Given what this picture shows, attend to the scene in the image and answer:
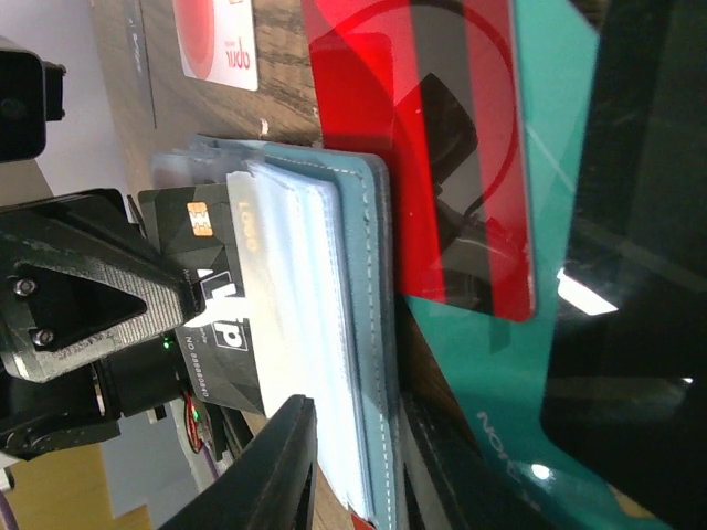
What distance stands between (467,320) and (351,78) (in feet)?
0.167

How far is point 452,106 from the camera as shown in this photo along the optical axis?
0.207 ft

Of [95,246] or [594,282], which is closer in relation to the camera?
[594,282]

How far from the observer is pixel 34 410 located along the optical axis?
324mm

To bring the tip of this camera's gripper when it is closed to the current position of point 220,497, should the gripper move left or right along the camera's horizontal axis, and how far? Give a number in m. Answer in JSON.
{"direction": "left", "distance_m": 0.019}

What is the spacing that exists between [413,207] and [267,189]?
0.045 meters

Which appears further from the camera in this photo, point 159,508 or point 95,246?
point 159,508

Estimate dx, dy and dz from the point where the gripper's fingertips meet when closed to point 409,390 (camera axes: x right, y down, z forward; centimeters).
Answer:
(1.1, -0.7, 0.0)

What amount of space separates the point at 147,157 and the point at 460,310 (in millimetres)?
341

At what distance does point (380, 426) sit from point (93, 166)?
0.612 metres

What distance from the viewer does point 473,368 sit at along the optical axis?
7.3cm

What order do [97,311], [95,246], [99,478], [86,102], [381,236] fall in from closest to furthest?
[381,236]
[95,246]
[97,311]
[86,102]
[99,478]

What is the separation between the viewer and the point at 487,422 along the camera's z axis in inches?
2.90

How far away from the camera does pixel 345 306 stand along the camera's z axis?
0.092 metres

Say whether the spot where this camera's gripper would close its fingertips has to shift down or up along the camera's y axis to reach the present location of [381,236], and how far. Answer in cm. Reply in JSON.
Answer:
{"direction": "up", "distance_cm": 4.0}

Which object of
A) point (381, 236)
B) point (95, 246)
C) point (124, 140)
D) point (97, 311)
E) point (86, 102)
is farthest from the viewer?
point (86, 102)

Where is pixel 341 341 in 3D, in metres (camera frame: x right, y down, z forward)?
(-0.002, 0.017, 0.095)

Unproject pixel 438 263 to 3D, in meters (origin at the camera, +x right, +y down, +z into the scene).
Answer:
(0.015, 0.000, 0.074)

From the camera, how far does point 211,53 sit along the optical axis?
0.151m

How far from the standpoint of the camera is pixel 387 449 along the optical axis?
3.89 inches

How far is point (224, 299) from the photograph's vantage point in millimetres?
147

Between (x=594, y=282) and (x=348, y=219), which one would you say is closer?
(x=594, y=282)

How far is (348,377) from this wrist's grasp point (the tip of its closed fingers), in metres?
0.010

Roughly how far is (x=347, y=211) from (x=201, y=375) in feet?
0.375

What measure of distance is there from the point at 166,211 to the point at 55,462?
3877mm

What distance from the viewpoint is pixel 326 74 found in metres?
0.091

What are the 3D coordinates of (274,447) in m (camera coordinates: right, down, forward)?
(-0.012, 0.029, 0.068)
